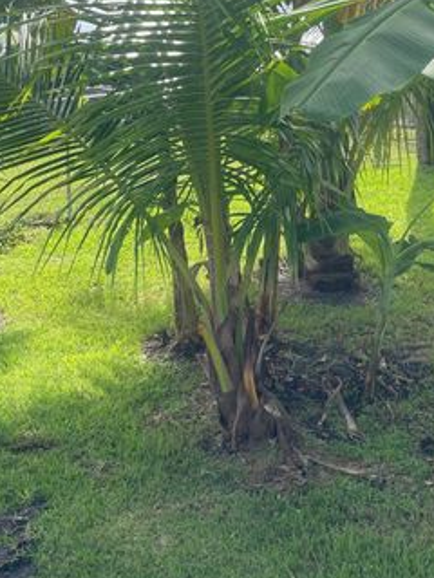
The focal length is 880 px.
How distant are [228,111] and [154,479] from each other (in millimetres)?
1511

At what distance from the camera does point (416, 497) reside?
10.8 ft

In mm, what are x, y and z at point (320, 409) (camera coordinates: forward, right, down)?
(4045, 480, 555)

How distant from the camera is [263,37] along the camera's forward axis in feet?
9.59

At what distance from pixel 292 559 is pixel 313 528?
0.71 feet

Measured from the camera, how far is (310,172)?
10.6ft

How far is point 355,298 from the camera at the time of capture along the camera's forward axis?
217 inches

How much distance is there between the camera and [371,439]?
12.3ft

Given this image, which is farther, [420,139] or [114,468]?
[420,139]

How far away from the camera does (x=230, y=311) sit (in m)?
3.65

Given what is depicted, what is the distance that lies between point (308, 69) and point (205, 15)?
645mm

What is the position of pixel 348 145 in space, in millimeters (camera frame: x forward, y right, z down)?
(4140, 618, -676)

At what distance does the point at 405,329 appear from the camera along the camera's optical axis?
4.87 m

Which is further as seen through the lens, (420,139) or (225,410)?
(420,139)

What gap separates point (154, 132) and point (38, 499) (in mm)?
1549

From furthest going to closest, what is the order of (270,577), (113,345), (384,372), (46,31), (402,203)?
(402,203), (113,345), (384,372), (46,31), (270,577)

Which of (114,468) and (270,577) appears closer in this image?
(270,577)

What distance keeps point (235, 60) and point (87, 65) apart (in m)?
0.50

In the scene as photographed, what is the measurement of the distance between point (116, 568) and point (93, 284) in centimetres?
342

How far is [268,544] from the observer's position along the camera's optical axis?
308cm

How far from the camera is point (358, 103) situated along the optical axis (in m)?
2.12

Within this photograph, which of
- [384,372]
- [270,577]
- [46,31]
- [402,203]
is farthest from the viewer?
[402,203]

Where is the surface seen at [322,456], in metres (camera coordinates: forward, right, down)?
(3.62, 0.44, 0.69)
